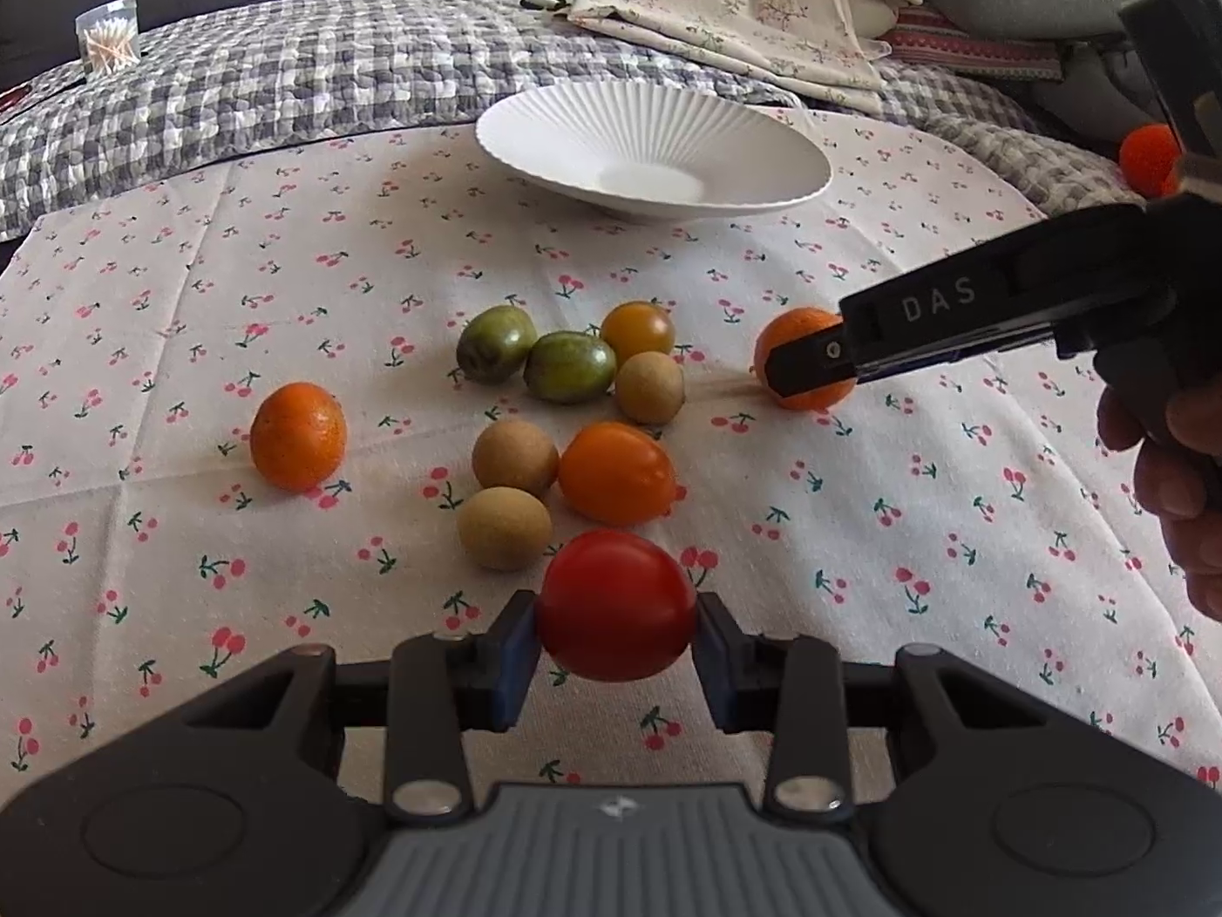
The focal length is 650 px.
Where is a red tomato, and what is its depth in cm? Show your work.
Location: (615, 605)
Opposite edges: (535, 606), (695, 606)
Apparent span = 695 − 535 = 160 px
True span ≈ 3.4 cm
Distance from the camera = focal length × true span ÷ apparent span = 650 × 3.4 ÷ 160 = 13.8 cm
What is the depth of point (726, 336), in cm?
28.9
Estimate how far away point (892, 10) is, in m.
0.584
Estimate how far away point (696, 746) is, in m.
0.164
